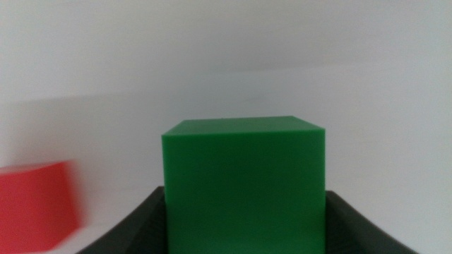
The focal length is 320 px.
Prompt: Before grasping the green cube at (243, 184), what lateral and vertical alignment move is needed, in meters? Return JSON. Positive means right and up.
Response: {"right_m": 0.000, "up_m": 0.010}

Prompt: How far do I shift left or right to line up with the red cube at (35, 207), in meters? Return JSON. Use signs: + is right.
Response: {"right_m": -0.120}

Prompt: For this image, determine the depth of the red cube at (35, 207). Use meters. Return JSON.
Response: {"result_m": 0.191}

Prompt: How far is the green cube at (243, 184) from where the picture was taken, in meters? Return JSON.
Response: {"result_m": 0.118}

